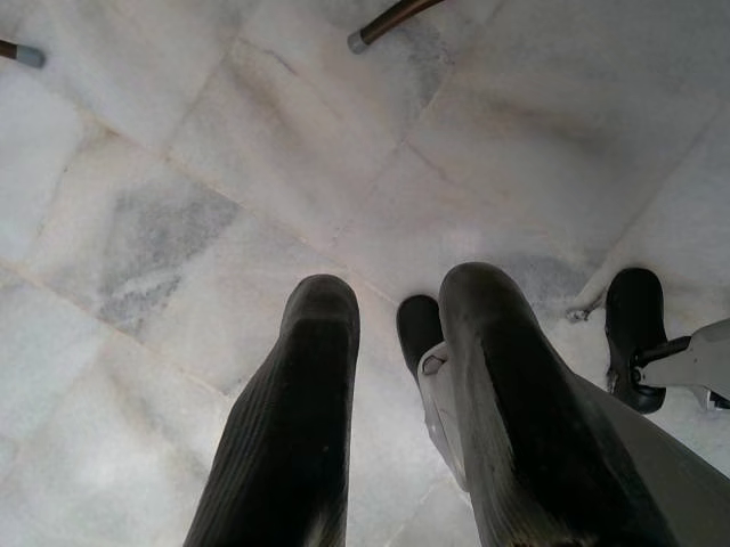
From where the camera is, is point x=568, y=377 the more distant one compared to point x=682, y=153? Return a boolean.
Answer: False
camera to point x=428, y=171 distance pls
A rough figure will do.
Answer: Roughly 0.65 meters
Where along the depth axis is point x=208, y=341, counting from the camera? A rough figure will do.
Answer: Roughly 0.67 meters
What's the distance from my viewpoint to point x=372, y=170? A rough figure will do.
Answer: Roughly 0.66 meters
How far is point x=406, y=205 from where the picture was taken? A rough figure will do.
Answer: Roughly 0.65 meters
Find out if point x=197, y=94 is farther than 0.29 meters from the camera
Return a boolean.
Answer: True
